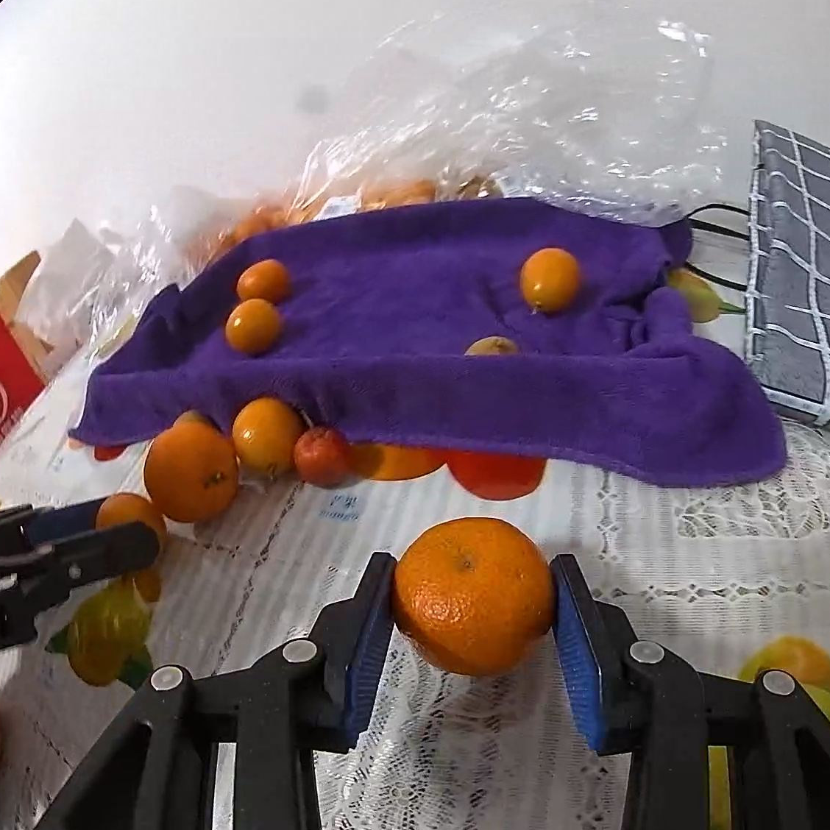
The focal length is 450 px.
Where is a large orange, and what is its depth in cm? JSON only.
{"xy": [474, 591], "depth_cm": 9.6}
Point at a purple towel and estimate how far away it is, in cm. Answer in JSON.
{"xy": [613, 382], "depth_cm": 14.4}
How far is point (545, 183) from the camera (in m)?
0.283
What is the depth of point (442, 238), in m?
0.310
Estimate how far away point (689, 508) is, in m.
0.144
